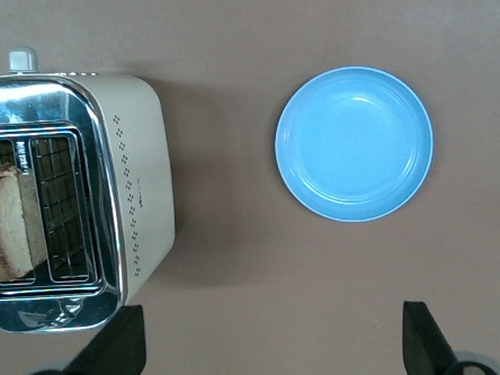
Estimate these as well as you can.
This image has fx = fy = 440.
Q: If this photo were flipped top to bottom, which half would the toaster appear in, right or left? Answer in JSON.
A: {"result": "left"}
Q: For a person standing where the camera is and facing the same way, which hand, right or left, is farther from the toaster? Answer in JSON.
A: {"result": "right"}
